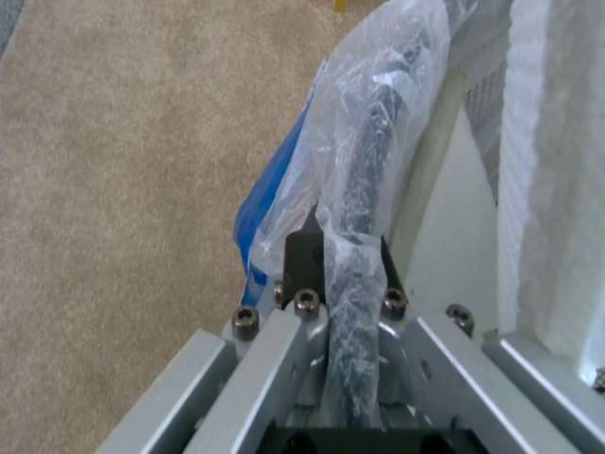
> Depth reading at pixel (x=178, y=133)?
460 millimetres.
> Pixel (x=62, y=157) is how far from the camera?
427 millimetres.
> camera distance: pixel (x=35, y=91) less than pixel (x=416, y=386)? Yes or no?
No.
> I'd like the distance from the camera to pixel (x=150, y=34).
521 millimetres.
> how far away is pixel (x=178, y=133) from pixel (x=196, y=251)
150 millimetres.
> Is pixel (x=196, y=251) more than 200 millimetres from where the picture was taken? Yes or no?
Yes.
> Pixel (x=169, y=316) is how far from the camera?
371 millimetres.
